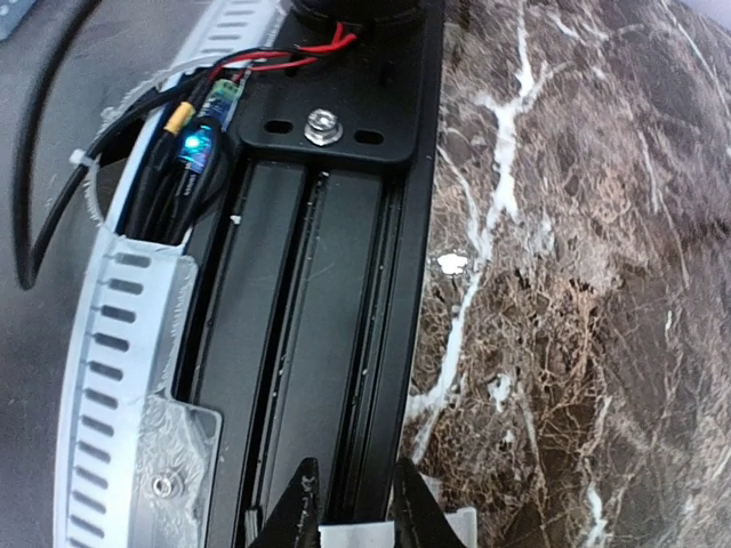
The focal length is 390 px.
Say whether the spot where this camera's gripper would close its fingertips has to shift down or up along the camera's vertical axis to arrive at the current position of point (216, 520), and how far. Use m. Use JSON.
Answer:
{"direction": "down", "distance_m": 0.032}

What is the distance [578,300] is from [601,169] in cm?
6.6

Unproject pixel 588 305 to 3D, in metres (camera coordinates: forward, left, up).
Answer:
(0.132, -0.090, -0.012)

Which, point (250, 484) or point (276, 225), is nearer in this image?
point (250, 484)

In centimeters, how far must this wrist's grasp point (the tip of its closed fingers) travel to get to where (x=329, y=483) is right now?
2.9

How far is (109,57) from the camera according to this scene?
16.6cm

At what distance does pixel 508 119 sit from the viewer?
155mm

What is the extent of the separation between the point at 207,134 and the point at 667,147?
228mm

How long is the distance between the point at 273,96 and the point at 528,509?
185 millimetres

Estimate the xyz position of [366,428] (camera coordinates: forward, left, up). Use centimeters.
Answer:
(12.2, -0.4, -5.0)

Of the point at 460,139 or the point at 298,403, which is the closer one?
the point at 298,403

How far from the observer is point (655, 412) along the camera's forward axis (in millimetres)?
120

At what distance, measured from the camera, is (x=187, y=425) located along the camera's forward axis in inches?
4.60

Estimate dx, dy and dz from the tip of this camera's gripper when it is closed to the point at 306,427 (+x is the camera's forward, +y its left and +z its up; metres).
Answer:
(0.027, 0.016, 0.002)

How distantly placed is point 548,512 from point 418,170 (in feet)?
0.453

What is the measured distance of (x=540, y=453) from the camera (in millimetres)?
118

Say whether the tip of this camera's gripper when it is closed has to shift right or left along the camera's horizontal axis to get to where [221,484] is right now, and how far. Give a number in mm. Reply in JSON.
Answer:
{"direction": "left", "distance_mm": 46}

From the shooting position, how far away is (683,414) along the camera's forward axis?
11.8 centimetres

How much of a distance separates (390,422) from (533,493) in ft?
0.196

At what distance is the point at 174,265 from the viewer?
133 millimetres

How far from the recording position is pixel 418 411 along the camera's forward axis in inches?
4.83

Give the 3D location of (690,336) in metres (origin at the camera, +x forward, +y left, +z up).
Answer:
(0.128, -0.148, -0.027)

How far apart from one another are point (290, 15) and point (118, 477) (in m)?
0.214

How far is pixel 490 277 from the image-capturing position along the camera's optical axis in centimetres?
13.5

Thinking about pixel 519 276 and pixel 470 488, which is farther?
pixel 519 276
